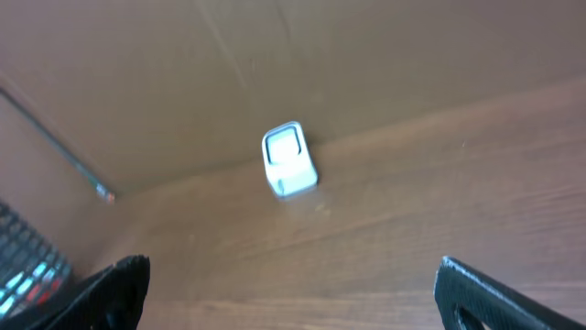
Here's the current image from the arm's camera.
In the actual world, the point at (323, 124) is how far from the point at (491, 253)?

41.9 centimeters

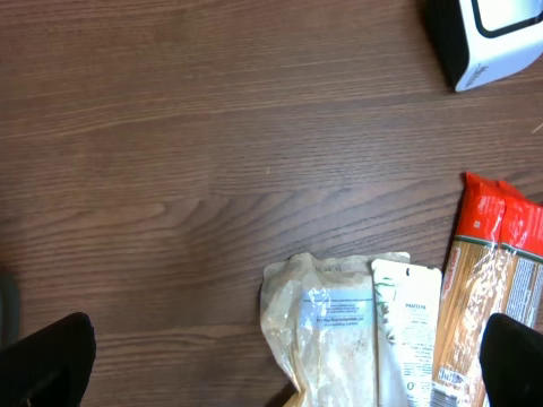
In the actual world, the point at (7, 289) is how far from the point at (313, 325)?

30.2 centimeters

